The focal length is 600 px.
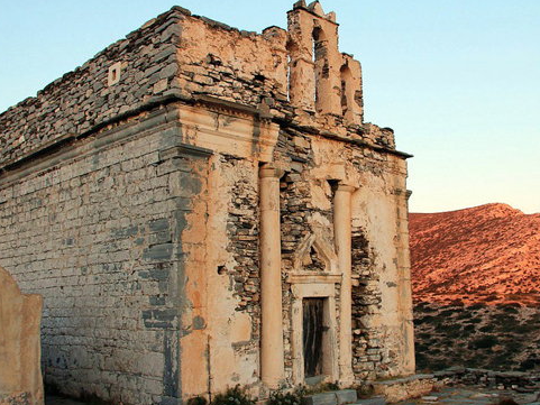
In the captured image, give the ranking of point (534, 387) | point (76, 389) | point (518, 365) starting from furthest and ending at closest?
1. point (518, 365)
2. point (534, 387)
3. point (76, 389)

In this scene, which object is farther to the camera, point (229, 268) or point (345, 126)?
point (345, 126)

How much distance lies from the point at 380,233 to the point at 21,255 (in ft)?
25.8

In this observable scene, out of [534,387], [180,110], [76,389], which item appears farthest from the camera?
[534,387]

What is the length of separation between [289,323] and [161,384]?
108 inches

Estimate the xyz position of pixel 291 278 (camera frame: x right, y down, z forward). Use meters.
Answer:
(0.40, 1.41, 11.14)

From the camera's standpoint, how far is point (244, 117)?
1035 cm

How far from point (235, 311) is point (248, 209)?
175cm

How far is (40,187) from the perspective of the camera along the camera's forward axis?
502 inches

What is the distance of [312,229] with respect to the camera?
12.0 m

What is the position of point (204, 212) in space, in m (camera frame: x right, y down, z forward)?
(-1.03, 0.16, 9.65)

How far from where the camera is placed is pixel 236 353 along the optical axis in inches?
385

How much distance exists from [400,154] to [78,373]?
27.7 ft

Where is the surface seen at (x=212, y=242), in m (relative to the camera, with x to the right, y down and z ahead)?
(-0.92, 0.65, 9.73)

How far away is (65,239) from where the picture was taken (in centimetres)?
1184

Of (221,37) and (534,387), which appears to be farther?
(534,387)

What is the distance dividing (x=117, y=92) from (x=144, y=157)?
5.19 feet

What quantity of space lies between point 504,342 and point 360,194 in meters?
13.3

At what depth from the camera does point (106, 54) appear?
1136 centimetres

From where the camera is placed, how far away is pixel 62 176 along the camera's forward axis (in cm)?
1207

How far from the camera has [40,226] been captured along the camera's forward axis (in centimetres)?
1268

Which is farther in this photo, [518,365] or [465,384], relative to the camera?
[518,365]

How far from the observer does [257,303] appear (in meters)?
10.3
